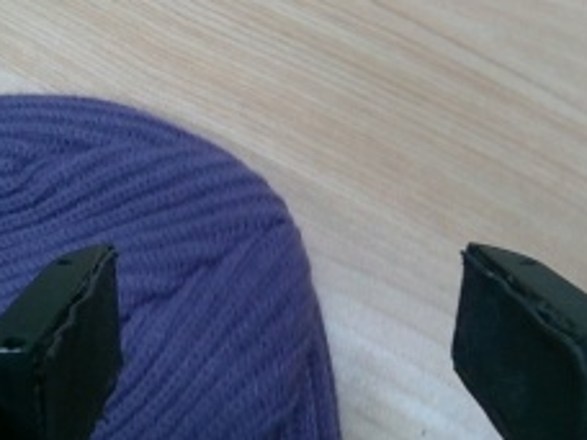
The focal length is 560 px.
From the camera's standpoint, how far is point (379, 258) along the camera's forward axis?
6.70 inches

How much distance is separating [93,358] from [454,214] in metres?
0.12

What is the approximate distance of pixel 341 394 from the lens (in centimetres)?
15.5

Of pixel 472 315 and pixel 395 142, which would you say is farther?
pixel 395 142

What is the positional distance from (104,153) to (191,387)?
2.95 inches

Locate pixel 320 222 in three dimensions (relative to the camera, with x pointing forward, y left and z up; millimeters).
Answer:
(174, -8, -1)

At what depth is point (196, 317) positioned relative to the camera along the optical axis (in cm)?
14.5

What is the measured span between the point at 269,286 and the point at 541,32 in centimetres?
13.2

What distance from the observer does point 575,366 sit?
71mm

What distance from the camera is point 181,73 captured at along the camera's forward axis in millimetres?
193

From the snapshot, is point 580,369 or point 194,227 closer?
point 580,369

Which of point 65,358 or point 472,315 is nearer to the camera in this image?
point 65,358

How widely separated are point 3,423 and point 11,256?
0.333ft

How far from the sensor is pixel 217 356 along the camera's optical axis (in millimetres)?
141

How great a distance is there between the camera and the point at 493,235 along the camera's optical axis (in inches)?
6.84

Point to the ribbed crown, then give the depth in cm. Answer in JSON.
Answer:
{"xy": [19, 256], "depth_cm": 15.3}

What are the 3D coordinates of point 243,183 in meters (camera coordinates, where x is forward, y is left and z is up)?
(0.165, 0.015, 0.010)

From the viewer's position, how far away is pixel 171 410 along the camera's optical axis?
0.13 m
